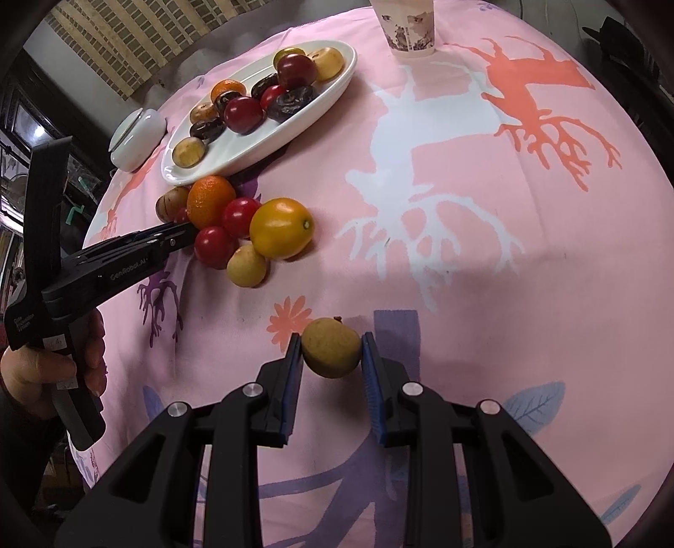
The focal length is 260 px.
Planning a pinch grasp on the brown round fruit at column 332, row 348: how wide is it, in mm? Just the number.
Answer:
26
